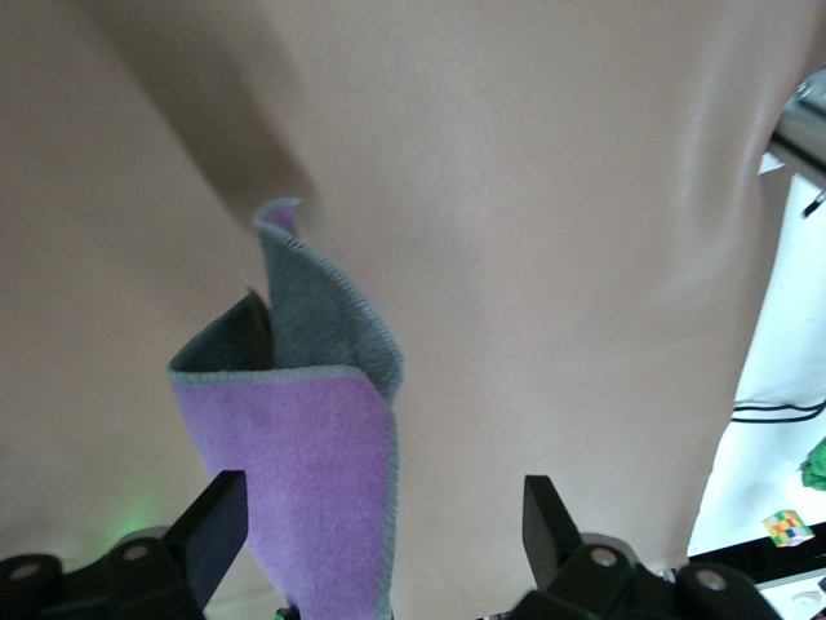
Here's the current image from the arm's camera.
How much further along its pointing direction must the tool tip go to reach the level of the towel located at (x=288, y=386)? 0.03 metres.
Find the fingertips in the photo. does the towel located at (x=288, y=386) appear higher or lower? Higher.
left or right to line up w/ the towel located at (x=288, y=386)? left
